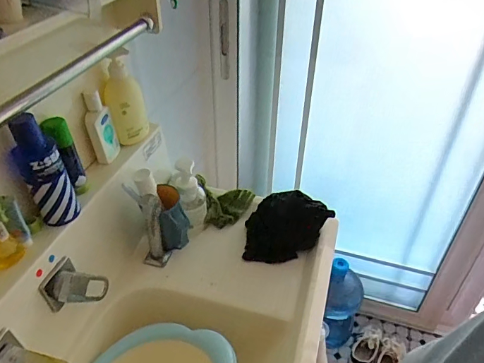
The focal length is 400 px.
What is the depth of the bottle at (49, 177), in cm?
55.3
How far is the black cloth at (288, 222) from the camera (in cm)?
75.2
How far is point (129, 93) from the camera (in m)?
0.69
